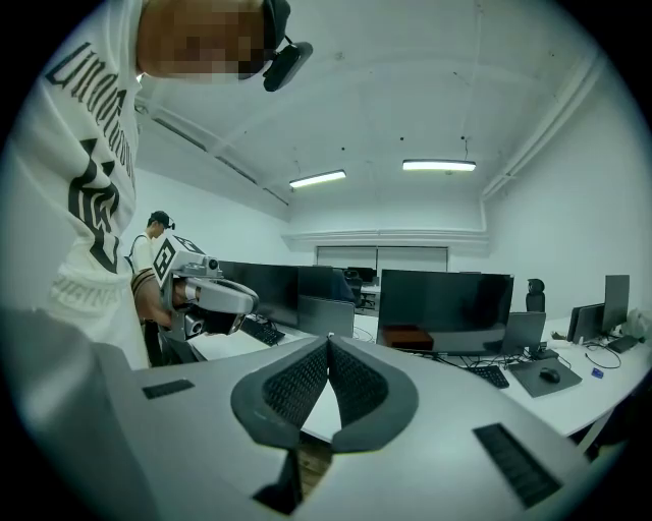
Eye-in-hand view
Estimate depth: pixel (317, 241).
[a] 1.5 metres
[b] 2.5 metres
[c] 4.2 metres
c
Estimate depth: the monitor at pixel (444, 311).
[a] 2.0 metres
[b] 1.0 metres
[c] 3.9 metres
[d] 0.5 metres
d
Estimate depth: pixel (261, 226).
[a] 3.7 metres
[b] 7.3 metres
a
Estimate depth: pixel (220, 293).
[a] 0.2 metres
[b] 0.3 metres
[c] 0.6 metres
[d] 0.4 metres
a
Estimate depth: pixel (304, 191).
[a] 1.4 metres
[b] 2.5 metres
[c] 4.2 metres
c
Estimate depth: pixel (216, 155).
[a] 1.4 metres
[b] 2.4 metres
b
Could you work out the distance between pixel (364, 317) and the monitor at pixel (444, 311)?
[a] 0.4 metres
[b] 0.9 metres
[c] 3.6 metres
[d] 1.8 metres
b
